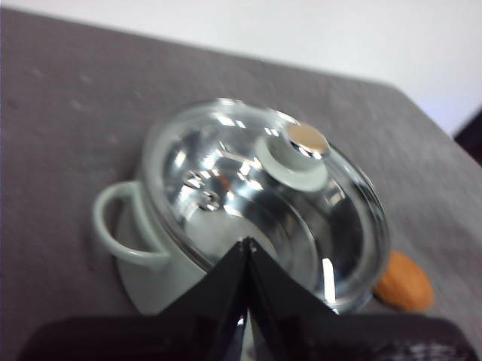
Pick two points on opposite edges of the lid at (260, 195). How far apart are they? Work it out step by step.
True span ≈ 23.6 cm
Edges: (142, 159), (386, 235)
Span in pixels = √((386 - 142)² + (235 - 159)²) = 256 px
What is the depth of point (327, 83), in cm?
90.5
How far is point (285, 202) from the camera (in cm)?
41.3
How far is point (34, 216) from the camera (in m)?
0.35
